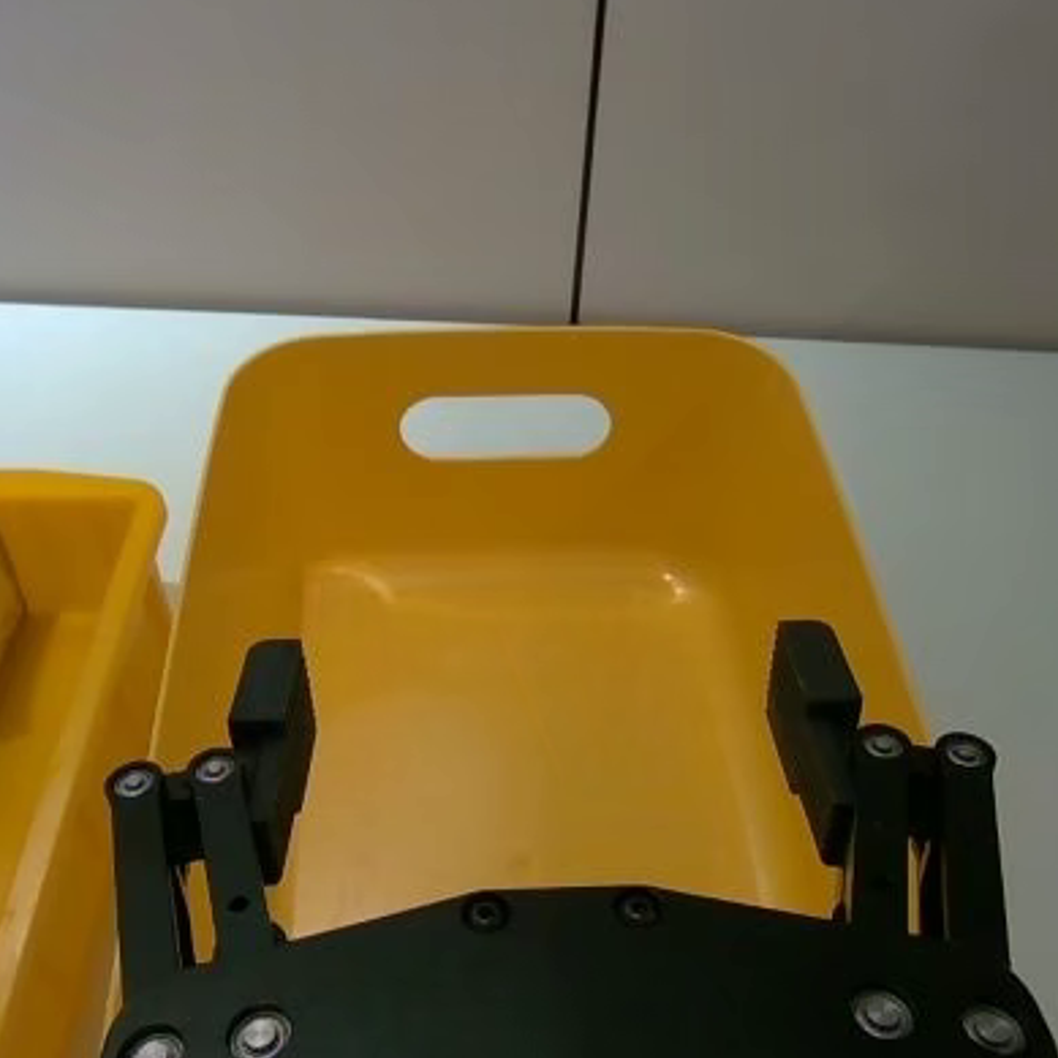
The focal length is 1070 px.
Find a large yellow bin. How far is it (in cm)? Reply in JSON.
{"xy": [496, 616], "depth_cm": 45.0}
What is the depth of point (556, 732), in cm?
41.5
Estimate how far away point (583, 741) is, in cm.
41.3
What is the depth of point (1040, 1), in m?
0.445
